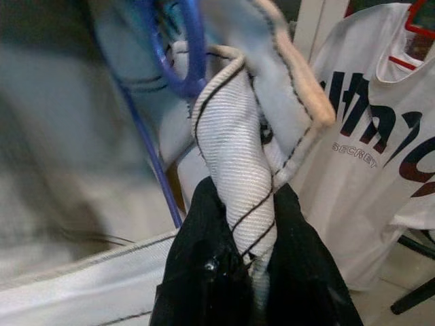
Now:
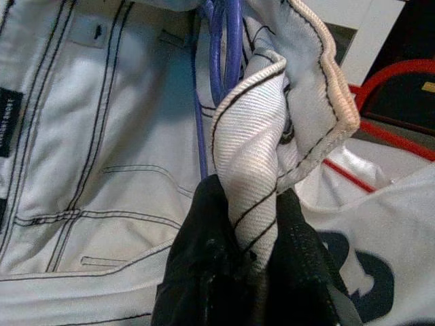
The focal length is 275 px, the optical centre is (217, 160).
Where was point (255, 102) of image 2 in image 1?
moved
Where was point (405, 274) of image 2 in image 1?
out of view
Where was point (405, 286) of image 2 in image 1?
out of view
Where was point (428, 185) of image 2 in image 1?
out of view
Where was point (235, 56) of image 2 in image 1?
moved
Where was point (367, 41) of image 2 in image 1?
out of view
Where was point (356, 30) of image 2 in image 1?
out of view
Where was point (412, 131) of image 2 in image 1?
out of view
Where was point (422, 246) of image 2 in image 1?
out of view
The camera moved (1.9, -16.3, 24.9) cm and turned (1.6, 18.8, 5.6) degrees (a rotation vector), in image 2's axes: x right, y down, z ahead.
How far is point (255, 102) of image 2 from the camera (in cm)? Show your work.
Match in image 1: it moved, so can't triangulate
Depth ≈ 6.2 cm
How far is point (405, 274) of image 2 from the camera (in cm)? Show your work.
Match in image 1: out of view, so can't triangulate
Depth ≈ 22.9 cm
